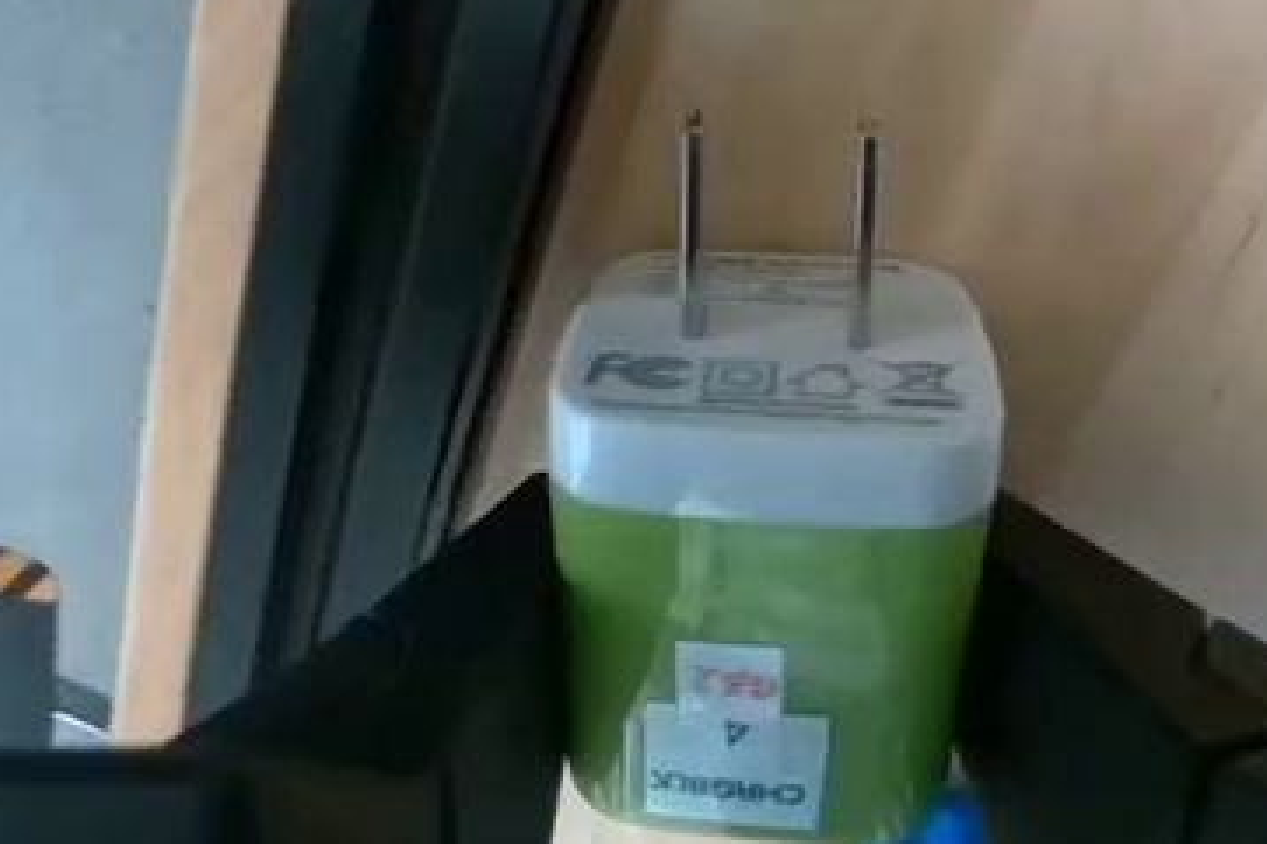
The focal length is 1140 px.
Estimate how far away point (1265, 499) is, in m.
0.100
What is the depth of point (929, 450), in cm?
7.2
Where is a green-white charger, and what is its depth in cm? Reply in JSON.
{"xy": [771, 565], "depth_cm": 7.6}
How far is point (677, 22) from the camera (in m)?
0.094
